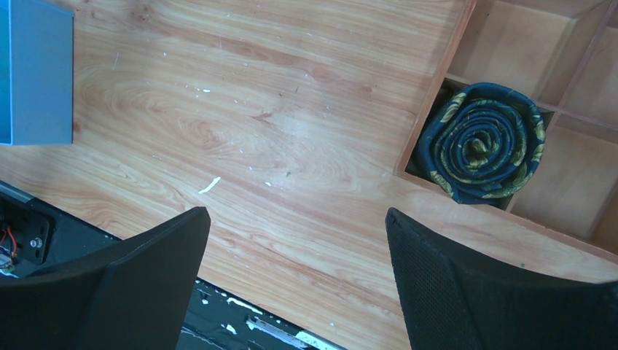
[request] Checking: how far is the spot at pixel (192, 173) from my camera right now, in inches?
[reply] 14.3
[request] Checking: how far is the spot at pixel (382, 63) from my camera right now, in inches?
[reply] 11.8
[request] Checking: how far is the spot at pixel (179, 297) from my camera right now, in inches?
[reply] 4.6
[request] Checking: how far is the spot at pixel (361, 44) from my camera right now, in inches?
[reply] 11.9
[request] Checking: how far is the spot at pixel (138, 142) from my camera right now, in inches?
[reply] 14.9
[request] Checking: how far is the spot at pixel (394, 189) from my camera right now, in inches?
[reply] 12.0
